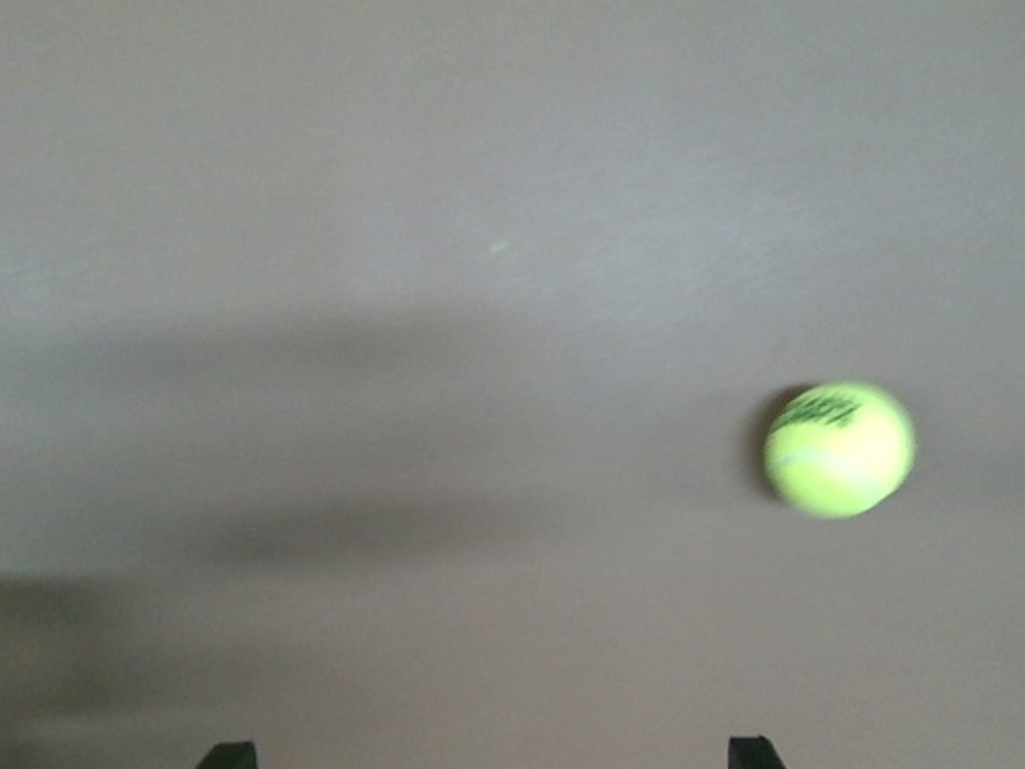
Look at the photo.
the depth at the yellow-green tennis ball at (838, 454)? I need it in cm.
38.6
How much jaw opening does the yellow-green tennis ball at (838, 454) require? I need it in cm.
7.4
